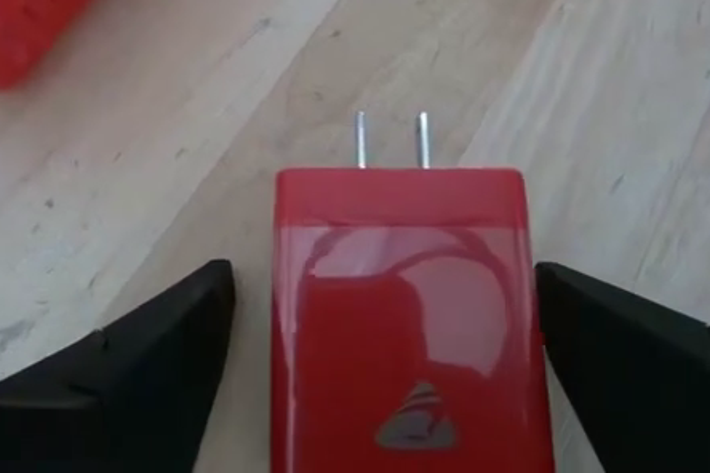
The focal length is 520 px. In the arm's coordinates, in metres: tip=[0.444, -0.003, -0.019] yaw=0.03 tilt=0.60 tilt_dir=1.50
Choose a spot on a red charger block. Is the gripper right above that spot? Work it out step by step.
Red charger block: pixel (400, 317)
Spot straight below the gripper: (380, 281)
Error right in the image ≈ 0.000 m
Error up in the image ≈ -0.008 m
Image right, in the arm's axes = (cos(yaw), sin(yaw)) = (cos(0.03), sin(0.03)) = (1.000, 0.030)
Image up, in the arm's axes = (-sin(yaw), cos(yaw)) = (-0.030, 1.000)
Move = error right × image right + error up × image up = 0.000 × (1.000, 0.030) + (-0.008) × (-0.030, 1.000) = (0.000, -0.008) m
Target = tip + move = (0.444, -0.003) + (0.000, -0.008) = (0.444, -0.011) m
Length of the move = √(0.000² + (-0.008)²) = 0.008 m
Lined up (within 0.02 m)? 0.008 < 0.02, so yes
